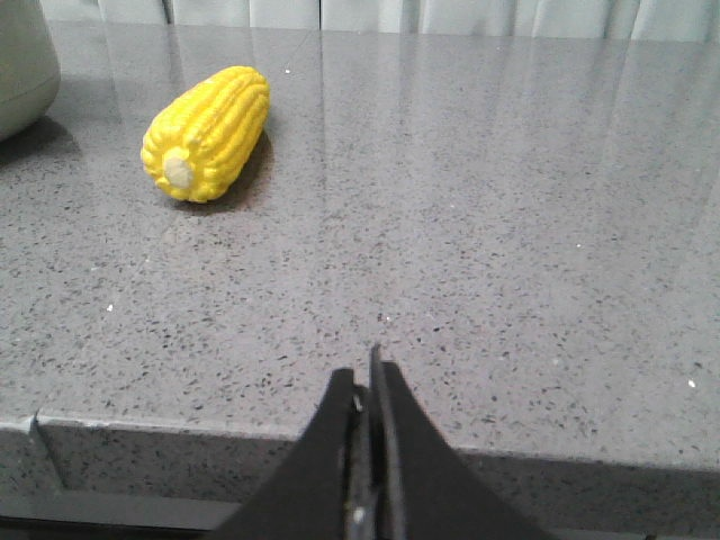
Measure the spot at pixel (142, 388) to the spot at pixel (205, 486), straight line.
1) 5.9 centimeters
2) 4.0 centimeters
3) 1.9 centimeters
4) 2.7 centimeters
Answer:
2)
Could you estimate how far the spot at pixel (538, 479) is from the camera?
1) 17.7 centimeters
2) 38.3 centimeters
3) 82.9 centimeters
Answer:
1)
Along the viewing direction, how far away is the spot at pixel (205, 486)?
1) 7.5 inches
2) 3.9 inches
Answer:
1)
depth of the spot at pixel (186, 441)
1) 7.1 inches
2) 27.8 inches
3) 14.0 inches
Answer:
1)
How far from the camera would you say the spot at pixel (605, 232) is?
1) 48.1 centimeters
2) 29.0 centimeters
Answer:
2)
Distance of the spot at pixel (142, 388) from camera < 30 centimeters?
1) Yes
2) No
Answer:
1)
